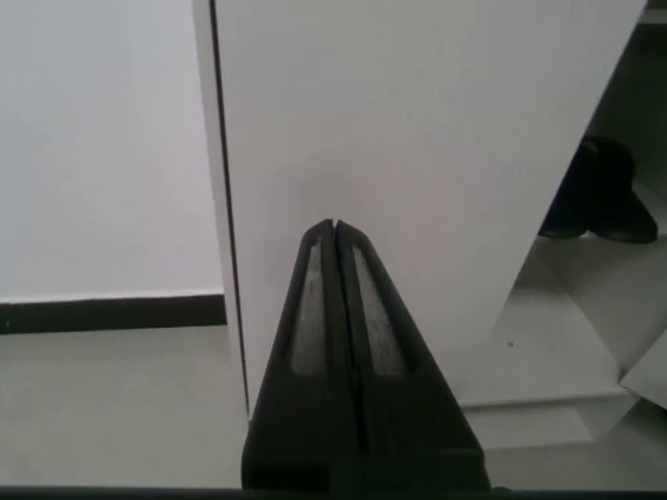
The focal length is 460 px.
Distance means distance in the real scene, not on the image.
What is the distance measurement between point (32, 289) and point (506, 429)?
714 millimetres

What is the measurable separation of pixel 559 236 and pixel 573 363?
23.1cm

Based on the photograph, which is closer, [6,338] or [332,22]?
[332,22]

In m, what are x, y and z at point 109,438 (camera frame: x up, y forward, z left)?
(-0.257, 0.596, 0.306)

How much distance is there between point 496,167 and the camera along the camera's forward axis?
31.6 centimetres

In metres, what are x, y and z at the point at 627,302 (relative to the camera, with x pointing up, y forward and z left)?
(-0.063, 0.579, -0.353)

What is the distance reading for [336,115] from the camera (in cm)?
27.4

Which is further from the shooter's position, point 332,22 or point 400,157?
point 400,157

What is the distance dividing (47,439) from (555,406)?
709mm

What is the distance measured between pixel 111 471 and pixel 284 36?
57.9cm

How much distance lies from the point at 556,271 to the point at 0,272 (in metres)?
0.820

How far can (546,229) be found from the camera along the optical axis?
0.450 m

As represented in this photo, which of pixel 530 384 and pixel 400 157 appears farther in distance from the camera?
pixel 530 384

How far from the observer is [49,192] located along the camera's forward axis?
1.832 ft

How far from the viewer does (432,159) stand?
0.996 ft

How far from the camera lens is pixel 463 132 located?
0.968 feet

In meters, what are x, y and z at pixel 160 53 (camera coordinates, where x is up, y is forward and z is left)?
(0.211, 0.478, 0.186)

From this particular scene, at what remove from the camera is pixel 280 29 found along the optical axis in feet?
0.779

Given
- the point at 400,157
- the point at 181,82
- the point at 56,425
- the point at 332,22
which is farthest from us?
the point at 56,425

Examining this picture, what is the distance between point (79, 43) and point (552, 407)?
758 millimetres

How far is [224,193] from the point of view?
29.3cm

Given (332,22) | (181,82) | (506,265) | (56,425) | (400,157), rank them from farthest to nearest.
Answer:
(56,425) → (181,82) → (506,265) → (400,157) → (332,22)

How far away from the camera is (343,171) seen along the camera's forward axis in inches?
11.76
